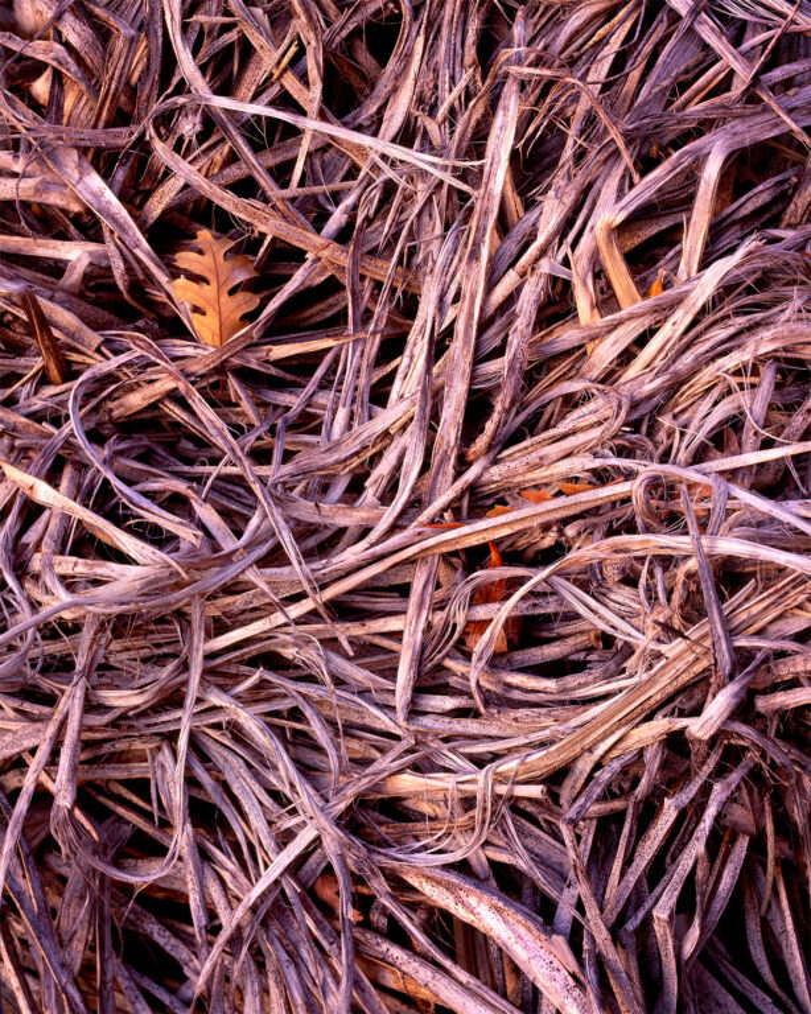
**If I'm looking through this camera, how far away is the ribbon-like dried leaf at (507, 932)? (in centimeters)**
71.2 cm

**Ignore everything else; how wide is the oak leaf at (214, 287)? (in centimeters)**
5.1 cm

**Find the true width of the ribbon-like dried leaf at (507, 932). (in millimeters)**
23 mm

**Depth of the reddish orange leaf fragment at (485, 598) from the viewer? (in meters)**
0.782 m

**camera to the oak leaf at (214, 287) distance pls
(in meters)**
0.814 m

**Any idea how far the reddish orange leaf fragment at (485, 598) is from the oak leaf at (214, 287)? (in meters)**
0.254 m

